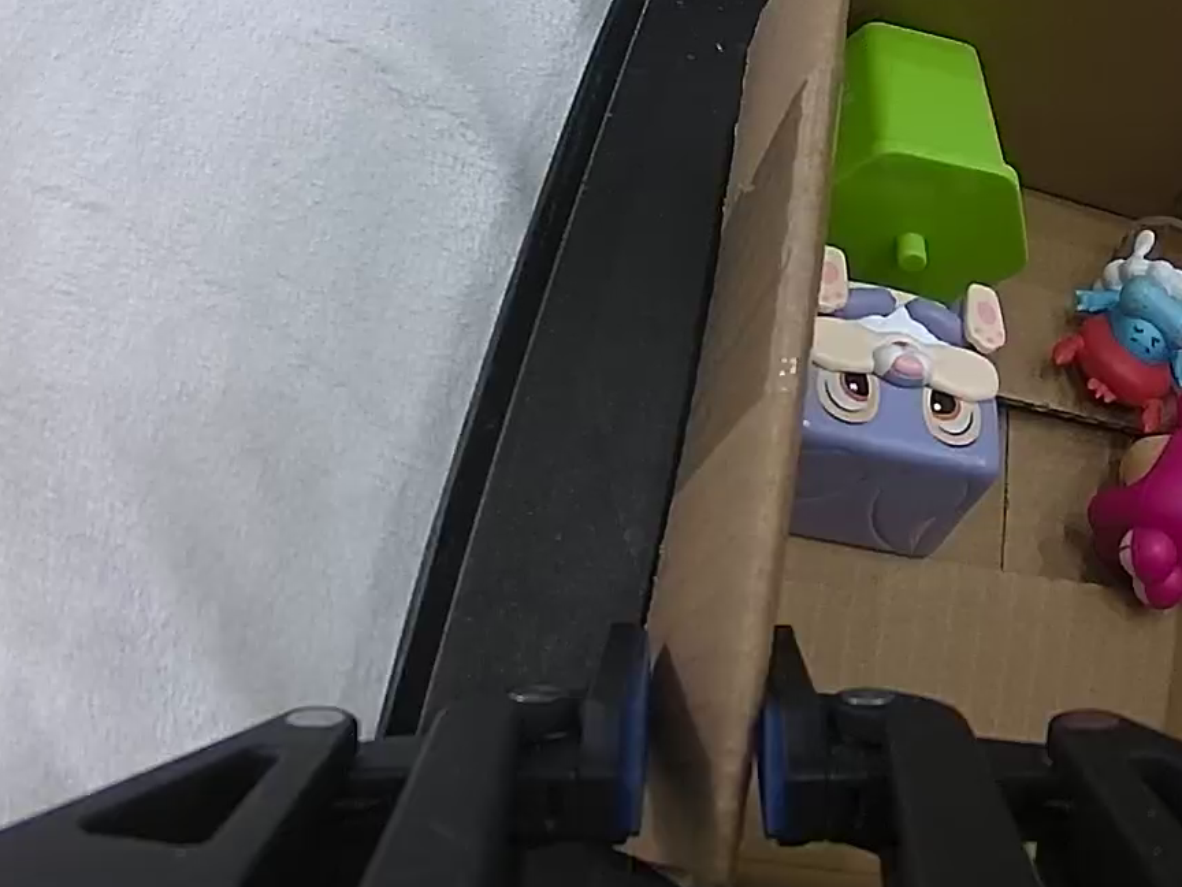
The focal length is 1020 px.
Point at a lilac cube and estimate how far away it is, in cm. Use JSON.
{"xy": [900, 446], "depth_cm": 18.2}
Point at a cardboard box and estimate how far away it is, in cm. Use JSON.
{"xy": [1151, 75], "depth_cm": 21.4}
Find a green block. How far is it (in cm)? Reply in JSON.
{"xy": [922, 193], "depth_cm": 19.9}
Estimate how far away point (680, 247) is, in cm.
23.8
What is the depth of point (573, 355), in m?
0.223
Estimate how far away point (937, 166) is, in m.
0.194
